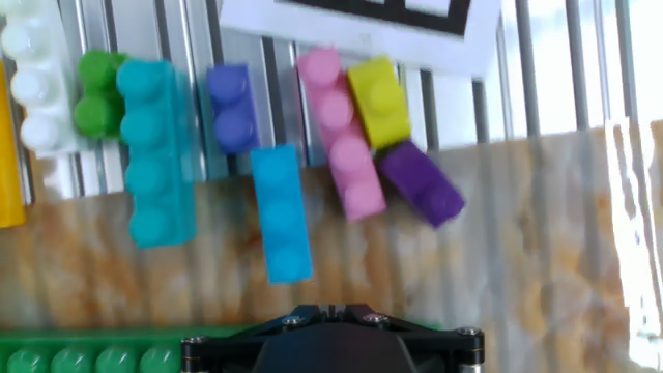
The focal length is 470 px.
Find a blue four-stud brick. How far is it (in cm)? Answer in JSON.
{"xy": [275, 166], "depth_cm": 31.7}
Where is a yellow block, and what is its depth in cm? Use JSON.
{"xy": [374, 82], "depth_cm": 32.4}
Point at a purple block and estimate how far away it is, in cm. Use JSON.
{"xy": [425, 187], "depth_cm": 33.2}
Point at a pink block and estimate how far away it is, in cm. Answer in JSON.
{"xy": [321, 70], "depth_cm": 33.1}
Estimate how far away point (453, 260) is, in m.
0.377
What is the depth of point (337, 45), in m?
0.365
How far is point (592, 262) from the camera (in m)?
0.380
